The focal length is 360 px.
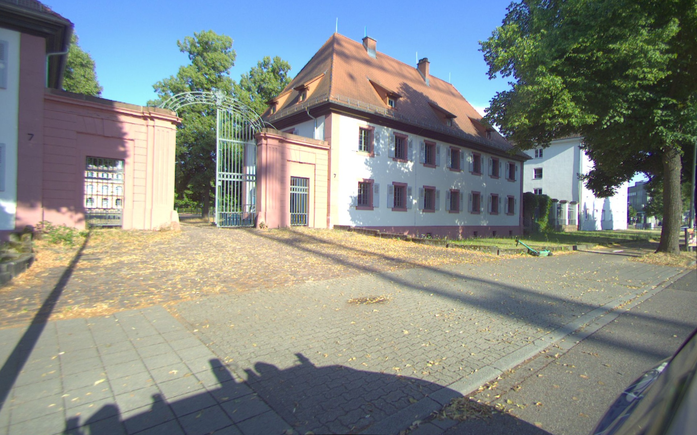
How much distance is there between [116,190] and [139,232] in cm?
190

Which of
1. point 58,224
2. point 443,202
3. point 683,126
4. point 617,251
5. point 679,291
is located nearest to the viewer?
point 679,291

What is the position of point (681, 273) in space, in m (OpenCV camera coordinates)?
(9.52, 1.65, 10.15)

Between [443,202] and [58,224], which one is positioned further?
[443,202]

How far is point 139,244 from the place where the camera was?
10.2 meters

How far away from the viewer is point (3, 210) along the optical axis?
1078 cm

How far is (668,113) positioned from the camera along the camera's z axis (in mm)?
13203

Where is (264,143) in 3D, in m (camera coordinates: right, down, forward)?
(-3.66, -3.08, 16.54)

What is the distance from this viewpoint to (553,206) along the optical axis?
129 ft

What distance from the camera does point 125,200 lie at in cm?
1312

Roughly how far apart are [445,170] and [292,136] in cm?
1258

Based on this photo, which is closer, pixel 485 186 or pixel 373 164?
pixel 373 164

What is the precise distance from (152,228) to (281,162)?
6.30 meters

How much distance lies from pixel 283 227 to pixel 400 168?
9.11m

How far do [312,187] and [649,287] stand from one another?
13.7 meters

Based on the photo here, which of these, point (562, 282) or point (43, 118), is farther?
point (43, 118)

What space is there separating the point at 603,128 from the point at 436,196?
10.3 meters

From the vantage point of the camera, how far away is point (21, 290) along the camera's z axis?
5.45m

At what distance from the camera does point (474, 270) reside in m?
8.95

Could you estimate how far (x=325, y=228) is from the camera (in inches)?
719

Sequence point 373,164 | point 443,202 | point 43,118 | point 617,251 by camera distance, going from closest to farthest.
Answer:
point 43,118 → point 617,251 → point 373,164 → point 443,202

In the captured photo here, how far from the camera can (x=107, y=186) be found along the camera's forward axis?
12.9m

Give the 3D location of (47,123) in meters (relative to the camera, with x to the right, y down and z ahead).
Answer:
(-9.53, -2.78, 11.59)
